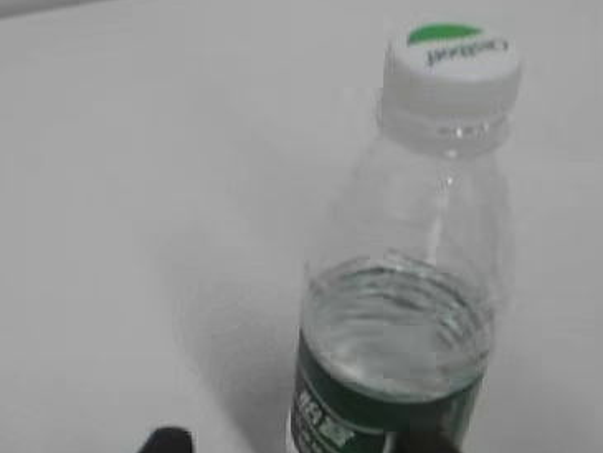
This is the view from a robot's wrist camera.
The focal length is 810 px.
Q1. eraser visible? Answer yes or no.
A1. no

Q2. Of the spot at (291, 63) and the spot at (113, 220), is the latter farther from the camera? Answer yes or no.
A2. no

